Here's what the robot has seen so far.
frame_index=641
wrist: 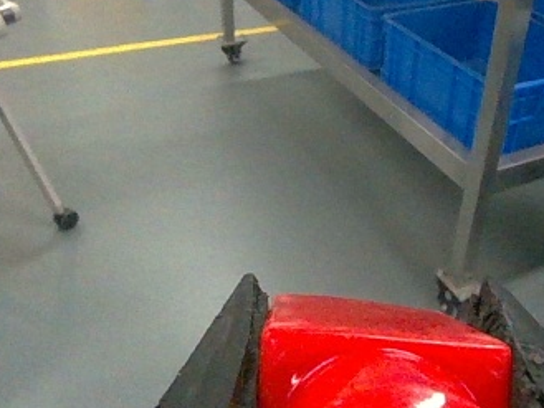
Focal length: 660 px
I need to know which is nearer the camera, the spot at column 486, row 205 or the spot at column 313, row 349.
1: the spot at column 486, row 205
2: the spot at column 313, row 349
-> 2
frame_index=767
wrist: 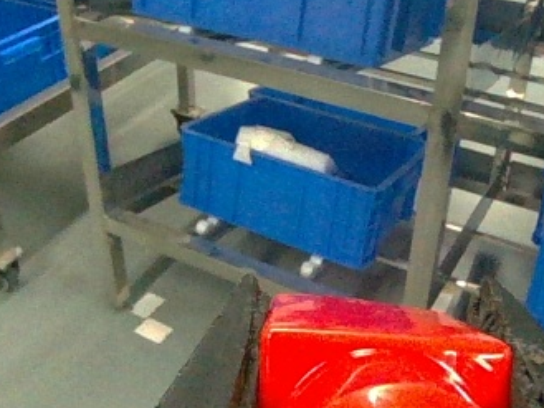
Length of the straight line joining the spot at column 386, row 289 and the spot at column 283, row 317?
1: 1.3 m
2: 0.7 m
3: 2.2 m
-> 1
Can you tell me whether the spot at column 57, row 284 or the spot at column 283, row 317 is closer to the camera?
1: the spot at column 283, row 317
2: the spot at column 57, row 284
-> 1
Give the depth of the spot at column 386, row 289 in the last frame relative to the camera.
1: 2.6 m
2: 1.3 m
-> 2
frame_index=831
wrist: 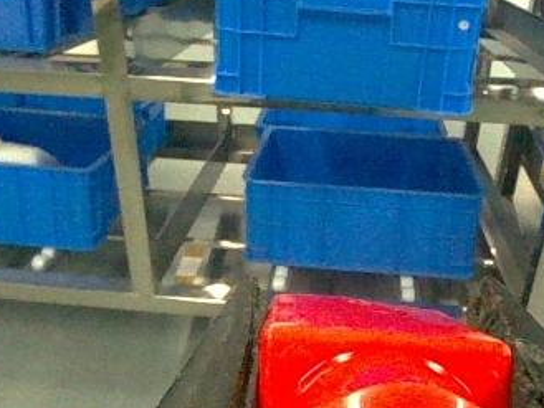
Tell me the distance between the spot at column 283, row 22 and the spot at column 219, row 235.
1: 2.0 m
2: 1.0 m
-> 2
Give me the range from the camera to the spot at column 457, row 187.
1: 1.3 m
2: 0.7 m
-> 1
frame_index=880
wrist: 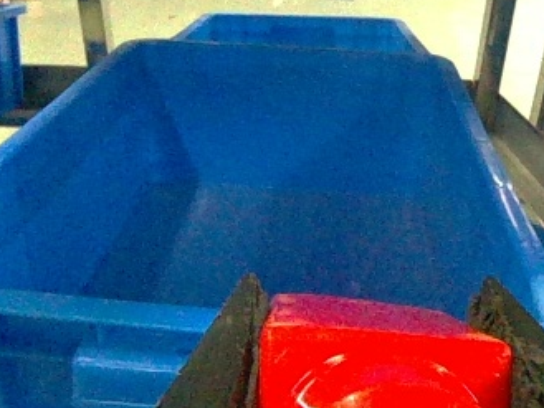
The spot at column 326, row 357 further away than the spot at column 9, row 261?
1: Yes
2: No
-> 2
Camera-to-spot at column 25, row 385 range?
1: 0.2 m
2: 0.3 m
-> 2
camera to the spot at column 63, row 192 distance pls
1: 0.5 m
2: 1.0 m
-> 1
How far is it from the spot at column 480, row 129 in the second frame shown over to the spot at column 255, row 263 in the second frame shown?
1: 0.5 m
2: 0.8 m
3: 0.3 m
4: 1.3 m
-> 1
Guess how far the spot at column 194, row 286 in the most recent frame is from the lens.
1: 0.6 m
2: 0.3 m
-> 1
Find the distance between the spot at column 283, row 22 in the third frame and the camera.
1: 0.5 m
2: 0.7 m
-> 2
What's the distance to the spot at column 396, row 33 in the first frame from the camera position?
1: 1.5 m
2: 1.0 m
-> 1
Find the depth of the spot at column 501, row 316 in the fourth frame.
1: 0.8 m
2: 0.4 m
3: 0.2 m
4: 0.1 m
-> 4
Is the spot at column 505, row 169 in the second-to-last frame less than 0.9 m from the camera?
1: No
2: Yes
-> 1
